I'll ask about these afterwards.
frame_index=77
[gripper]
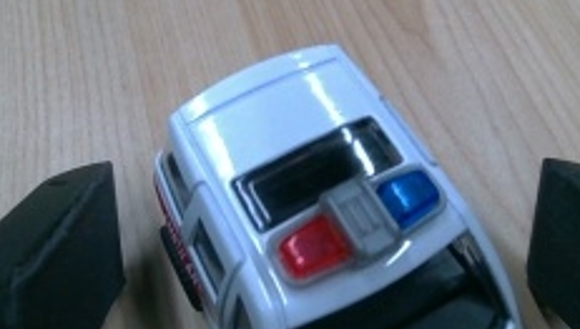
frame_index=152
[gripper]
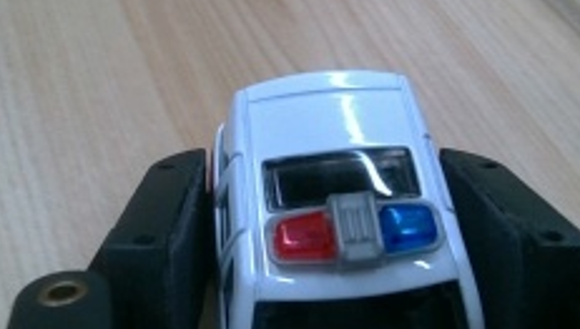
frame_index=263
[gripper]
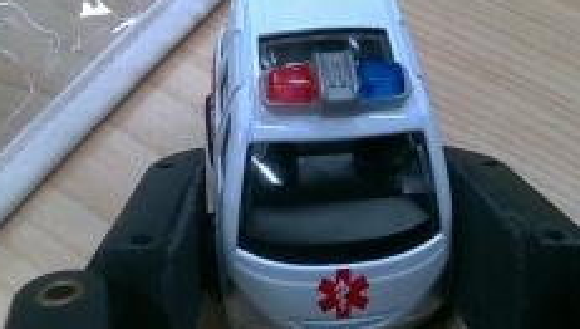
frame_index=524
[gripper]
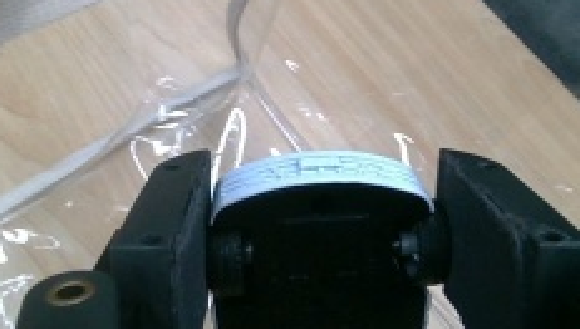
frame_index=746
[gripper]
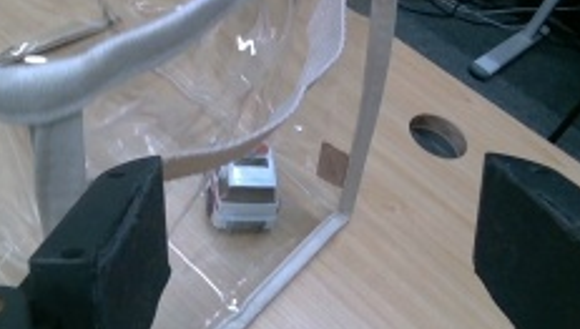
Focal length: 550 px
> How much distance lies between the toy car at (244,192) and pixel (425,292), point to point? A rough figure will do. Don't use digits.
thirteen centimetres
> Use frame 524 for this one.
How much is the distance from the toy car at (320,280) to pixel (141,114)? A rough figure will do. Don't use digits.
twenty-five centimetres
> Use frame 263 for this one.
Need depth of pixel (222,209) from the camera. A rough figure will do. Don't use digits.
eight centimetres
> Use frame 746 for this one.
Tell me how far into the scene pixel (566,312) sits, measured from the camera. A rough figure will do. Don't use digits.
eight centimetres
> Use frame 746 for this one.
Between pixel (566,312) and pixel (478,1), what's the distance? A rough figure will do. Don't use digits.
two hundred sixteen centimetres
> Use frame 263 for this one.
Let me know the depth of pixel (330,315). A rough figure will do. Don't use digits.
eight centimetres
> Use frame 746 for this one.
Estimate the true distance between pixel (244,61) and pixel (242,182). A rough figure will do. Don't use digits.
sixteen centimetres
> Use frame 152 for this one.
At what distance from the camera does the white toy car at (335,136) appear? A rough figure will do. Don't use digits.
eight centimetres
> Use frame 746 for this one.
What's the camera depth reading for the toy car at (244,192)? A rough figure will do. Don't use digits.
thirty-one centimetres
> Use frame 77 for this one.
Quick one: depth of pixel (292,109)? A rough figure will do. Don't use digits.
eight centimetres
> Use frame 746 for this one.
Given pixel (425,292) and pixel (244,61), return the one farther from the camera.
pixel (244,61)
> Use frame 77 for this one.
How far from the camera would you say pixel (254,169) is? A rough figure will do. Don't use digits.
seven centimetres
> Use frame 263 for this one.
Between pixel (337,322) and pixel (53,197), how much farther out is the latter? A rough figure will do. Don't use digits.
four centimetres
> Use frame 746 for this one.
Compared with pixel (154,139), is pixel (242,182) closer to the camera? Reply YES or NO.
YES
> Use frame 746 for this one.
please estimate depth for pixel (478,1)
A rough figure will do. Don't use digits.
two hundred three centimetres
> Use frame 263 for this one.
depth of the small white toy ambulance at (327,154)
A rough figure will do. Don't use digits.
eight centimetres
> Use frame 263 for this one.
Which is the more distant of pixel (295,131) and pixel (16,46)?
pixel (16,46)
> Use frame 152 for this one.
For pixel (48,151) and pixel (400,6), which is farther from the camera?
pixel (400,6)
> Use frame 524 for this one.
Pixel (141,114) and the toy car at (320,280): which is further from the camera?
pixel (141,114)
